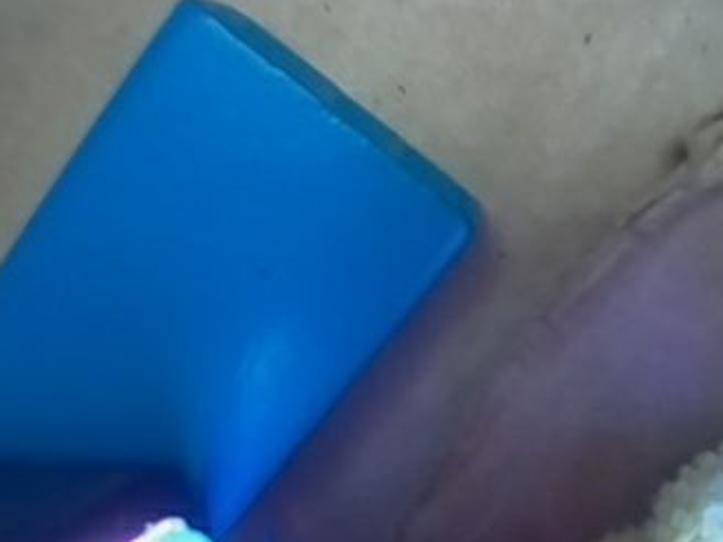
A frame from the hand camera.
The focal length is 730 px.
1. 8 centimeters — is point (206, 45) closer than that to the camera? Reply YES or NO.
YES
2. distance from camera to point (344, 89) in cm? Just the number.
7.0
3. How far does point (322, 351) lie from the point of view of this shot in cm? Just the number.
6.2
4. Report the depth value at point (413, 521). I need it in cm. Just the number.
7.6
5. What's the depth of point (173, 322) in this frame in cm? Just the number.
6.3
6. Depth to point (532, 91), please. I need it in cm. Just the number.
6.6
7. How much distance separates the camera from point (510, 113) in cm? Just the number.
6.7
